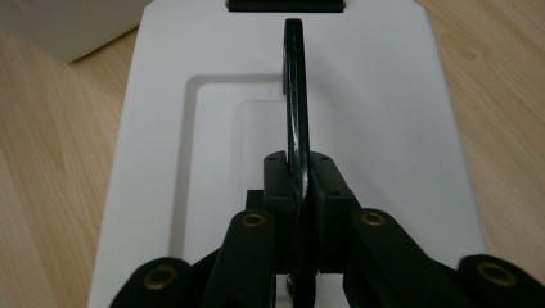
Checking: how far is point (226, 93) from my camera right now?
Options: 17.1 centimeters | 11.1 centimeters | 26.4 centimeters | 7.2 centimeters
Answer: 17.1 centimeters
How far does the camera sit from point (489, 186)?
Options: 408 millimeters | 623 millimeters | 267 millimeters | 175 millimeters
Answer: 175 millimeters
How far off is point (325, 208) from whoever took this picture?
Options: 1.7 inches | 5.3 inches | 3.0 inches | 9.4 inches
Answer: 3.0 inches
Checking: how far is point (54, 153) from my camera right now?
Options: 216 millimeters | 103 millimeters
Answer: 216 millimeters
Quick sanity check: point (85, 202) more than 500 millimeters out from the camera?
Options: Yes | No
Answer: No
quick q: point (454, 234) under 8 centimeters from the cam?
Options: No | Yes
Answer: No
